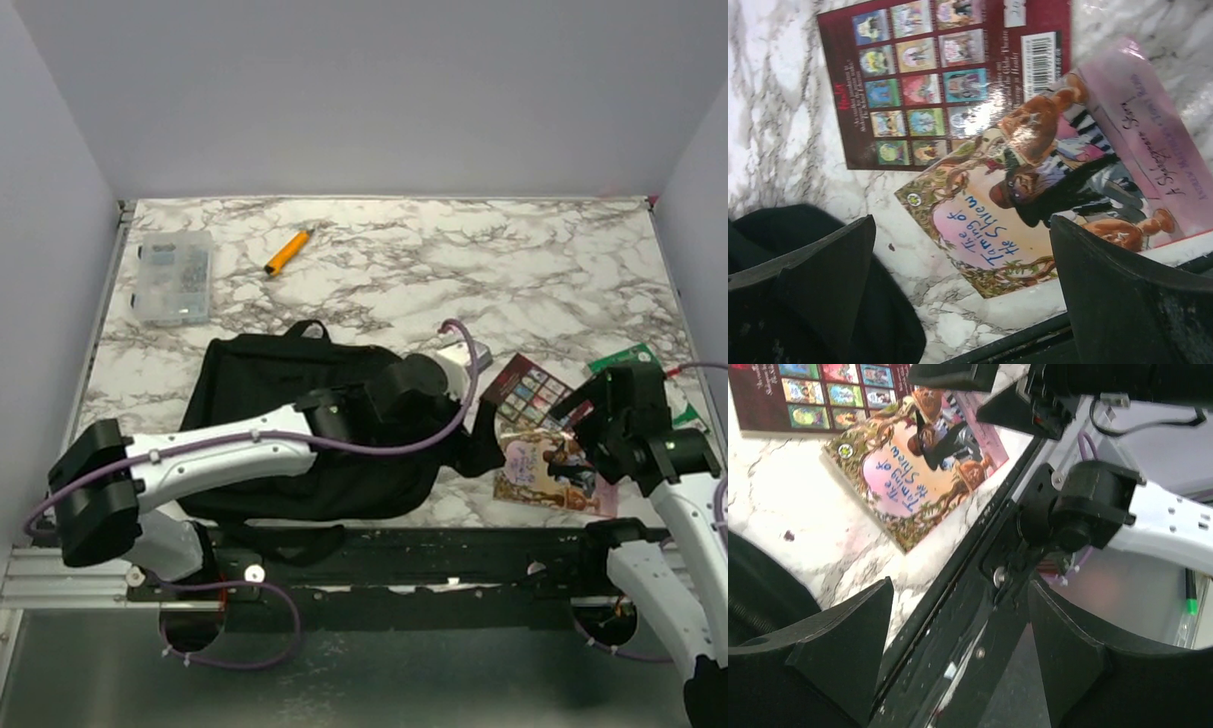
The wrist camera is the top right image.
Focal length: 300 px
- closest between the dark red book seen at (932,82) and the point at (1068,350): The dark red book seen at (932,82)
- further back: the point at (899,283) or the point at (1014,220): The point at (899,283)
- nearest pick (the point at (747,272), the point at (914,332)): The point at (747,272)
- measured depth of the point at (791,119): 30.6 cm
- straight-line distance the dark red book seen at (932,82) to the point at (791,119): 17.7 cm
